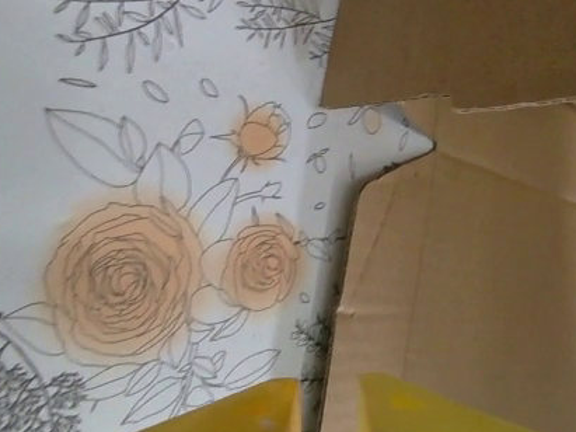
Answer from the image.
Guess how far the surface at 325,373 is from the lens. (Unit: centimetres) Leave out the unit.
18.2
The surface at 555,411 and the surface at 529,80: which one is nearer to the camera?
surface at 529,80
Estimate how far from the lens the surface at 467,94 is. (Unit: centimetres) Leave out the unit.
12.6
